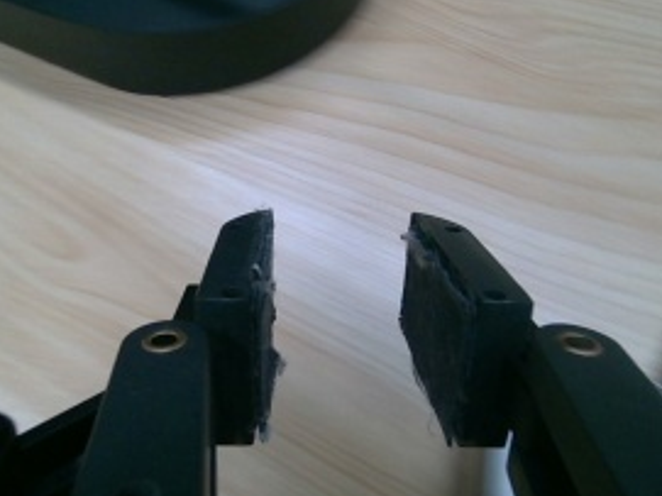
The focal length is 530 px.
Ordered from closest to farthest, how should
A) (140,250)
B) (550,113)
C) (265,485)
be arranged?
(265,485) → (140,250) → (550,113)

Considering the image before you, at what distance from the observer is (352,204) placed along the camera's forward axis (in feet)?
0.565

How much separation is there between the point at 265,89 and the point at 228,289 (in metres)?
0.133

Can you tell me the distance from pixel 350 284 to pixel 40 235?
102mm

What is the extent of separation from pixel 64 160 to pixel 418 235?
141 mm

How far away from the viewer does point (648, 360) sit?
0.494 feet

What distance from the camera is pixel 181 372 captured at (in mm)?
64

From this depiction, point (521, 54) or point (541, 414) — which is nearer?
point (541, 414)

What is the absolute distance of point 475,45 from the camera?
201mm

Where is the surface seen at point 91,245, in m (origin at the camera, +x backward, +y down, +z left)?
(-0.166, -0.001, 0.077)

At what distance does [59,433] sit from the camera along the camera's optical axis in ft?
0.203

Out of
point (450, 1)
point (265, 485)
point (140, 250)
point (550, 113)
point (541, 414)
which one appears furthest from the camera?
point (450, 1)

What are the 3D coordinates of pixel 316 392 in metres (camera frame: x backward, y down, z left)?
(-0.146, 0.039, 0.004)

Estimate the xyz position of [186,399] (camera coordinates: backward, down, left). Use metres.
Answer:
(-0.060, 0.017, 0.016)

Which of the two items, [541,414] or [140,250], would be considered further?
[140,250]

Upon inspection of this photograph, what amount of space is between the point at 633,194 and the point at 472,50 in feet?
0.250

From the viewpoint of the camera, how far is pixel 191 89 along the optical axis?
0.189 metres

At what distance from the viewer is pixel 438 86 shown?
7.59 inches

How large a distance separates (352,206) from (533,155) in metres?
0.063

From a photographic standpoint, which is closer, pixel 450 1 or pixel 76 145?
pixel 76 145

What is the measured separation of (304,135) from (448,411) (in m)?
0.124

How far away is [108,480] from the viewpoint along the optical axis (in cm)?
4.9

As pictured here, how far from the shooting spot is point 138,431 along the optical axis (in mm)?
55
